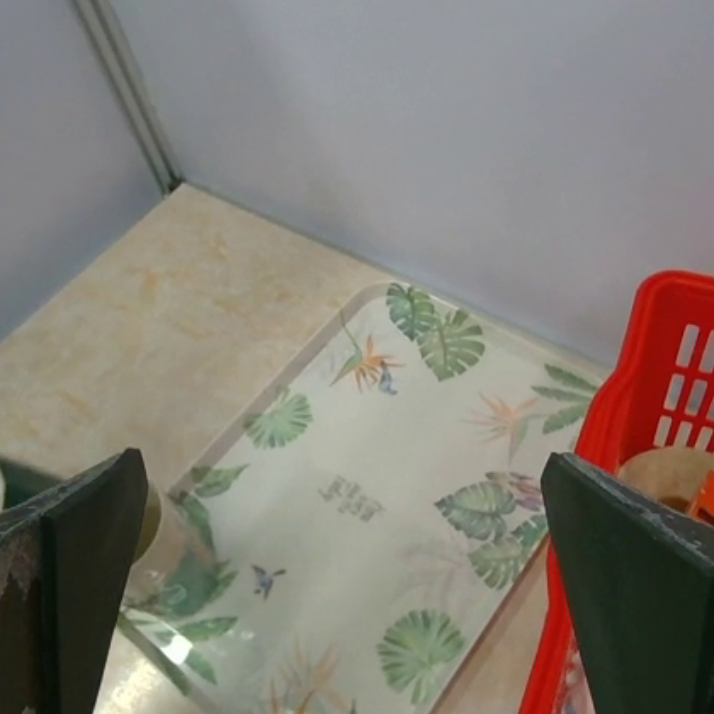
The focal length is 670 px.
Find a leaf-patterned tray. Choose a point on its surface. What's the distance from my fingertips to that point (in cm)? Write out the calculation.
Where the fingertips would meet: pixel (345, 466), depth ≈ 14.9 cm
Leaf-patterned tray: pixel (368, 507), depth ≈ 60.7 cm
Forward = object depth − fingertip depth = 60.7 − 14.9 = 45.8 cm
Right of the fingertips ≈ 0.9 cm
Down from the fingertips ≈ 9.9 cm
Distance = √(forward² + right² + down²) = √(45.8² + 0.9² + 9.9²) = 46.9 cm
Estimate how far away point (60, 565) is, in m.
0.104
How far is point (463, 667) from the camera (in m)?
0.526
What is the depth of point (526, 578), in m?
0.558
